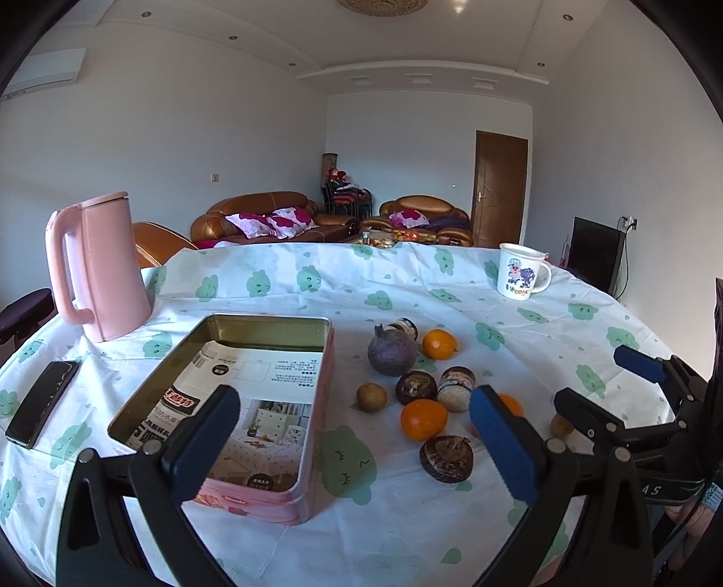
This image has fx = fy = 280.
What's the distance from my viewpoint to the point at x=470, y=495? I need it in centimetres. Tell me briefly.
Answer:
Close to 15.0 centimeters.
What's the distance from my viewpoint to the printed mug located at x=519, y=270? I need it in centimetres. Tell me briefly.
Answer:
Close to 45.6 centimeters.
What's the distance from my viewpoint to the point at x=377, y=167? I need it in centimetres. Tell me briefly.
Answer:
Close to 422.2 centimeters.
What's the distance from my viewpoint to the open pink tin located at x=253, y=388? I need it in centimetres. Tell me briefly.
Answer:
Close to 24.9 centimeters.
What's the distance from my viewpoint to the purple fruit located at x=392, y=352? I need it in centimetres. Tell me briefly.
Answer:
Close to 25.9 centimeters.
